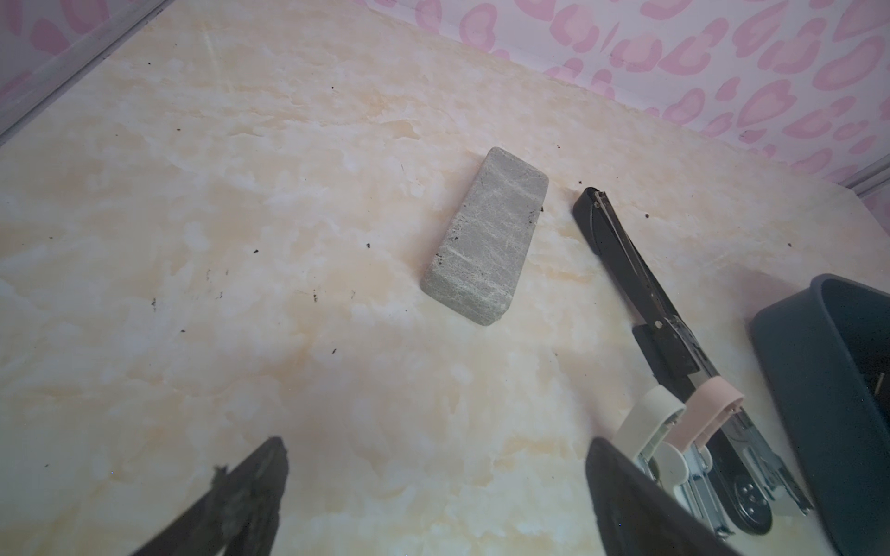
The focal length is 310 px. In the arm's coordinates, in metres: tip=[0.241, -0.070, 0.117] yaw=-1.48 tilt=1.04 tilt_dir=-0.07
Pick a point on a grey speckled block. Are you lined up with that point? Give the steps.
Grey speckled block: pixel (471, 276)
Where the gripper would land if lowered vertically: (380, 469)
Offset right in the image ≈ 0.050 m
Offset up in the image ≈ 0.112 m
Image right, in the arm's axes = (cos(yaw), sin(yaw)) = (cos(-1.48), sin(-1.48)) = (0.091, -0.996)
Image up, in the arm's axes = (-sin(yaw), cos(yaw)) = (0.996, 0.091)
Move = offset right × image right + offset up × image up = 0.050 × (0.091, -0.996) + 0.112 × (0.996, 0.091) = (0.116, -0.040) m
Goal = tip + move = (0.241, -0.070) + (0.116, -0.040) = (0.357, -0.110) m
Length of the move = √(0.116² + (-0.040)²) = 0.123 m
Lined up (within 0.02 m)? 0.123 ≥ 0.02, so no
